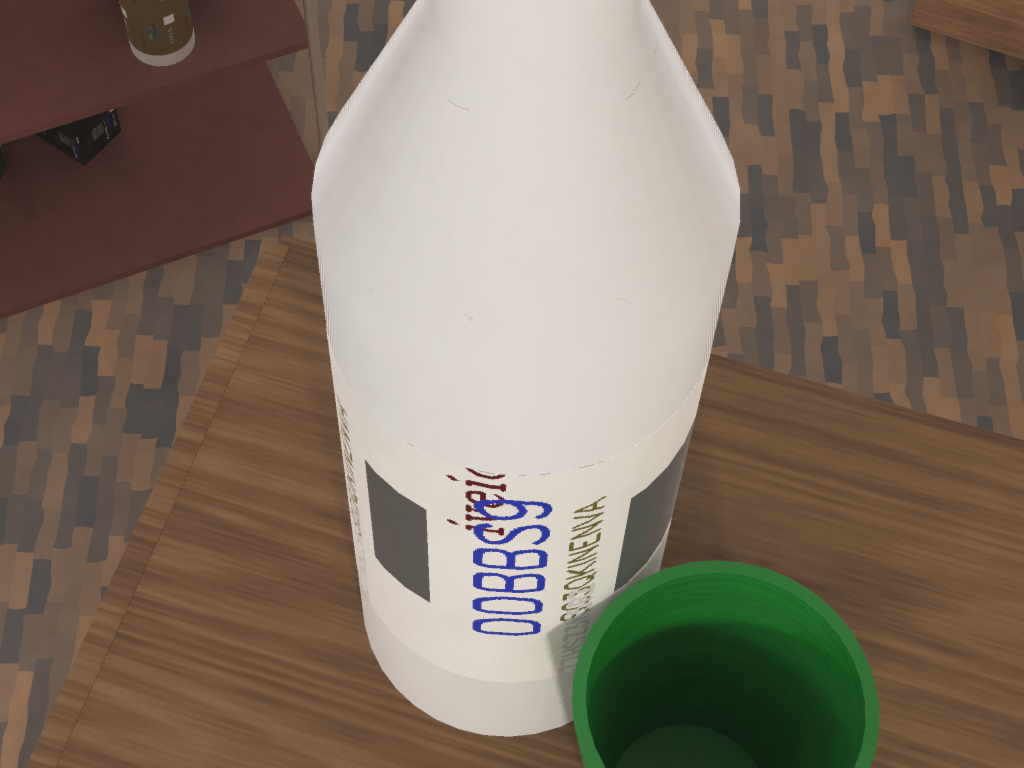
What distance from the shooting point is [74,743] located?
46.0cm

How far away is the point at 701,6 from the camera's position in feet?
6.74

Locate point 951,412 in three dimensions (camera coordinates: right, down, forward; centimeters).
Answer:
(43.8, 2.8, 180.2)

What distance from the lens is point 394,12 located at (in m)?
2.04

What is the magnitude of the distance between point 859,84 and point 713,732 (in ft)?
5.36

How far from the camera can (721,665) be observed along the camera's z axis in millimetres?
435

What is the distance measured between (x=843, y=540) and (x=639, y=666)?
92 mm

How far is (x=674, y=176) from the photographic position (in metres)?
0.29

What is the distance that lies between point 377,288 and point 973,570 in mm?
247

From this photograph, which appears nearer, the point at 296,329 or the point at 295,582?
the point at 295,582

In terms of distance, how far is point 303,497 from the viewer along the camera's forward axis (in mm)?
495

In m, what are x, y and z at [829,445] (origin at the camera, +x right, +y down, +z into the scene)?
(0.089, 0.017, 0.507)

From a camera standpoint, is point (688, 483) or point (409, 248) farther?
point (688, 483)

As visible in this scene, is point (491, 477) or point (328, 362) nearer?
point (491, 477)

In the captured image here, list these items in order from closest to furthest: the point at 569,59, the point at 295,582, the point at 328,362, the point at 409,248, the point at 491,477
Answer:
the point at 569,59
the point at 409,248
the point at 491,477
the point at 295,582
the point at 328,362

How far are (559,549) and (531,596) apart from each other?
0.02 m

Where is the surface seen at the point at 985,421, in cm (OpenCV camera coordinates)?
(47.1, 3.7, 179.7)

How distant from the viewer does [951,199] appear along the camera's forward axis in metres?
1.93

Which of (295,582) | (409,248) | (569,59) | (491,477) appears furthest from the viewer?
(295,582)

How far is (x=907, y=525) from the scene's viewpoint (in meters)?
0.50

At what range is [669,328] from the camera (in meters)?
0.30

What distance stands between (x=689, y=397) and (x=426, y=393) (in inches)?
2.23

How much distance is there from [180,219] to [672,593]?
60.61 inches
